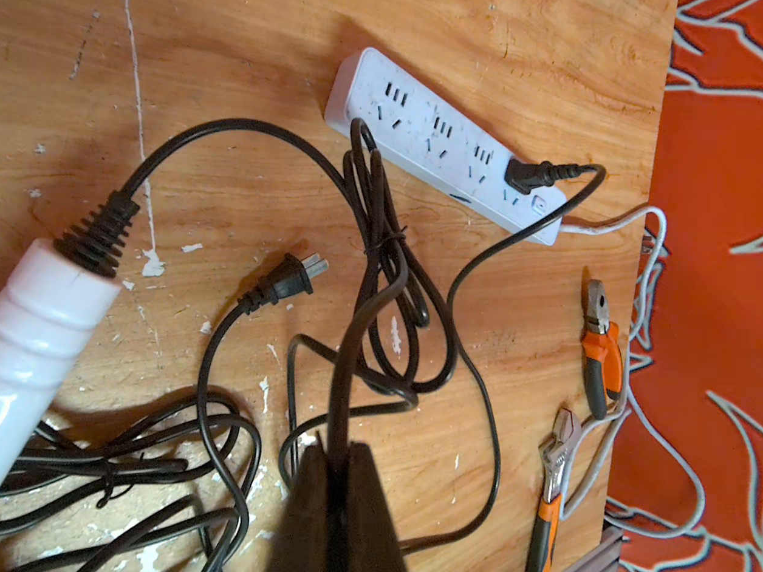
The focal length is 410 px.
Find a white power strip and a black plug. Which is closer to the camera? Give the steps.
White power strip: at (431, 141), depth ~ 26.1 cm
Black plug: at (289, 280), depth ~ 22.5 cm
Comparison: 22.5 < 26.1
Answer: black plug
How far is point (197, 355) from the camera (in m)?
0.225
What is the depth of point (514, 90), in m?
0.338
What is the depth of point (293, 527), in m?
0.069
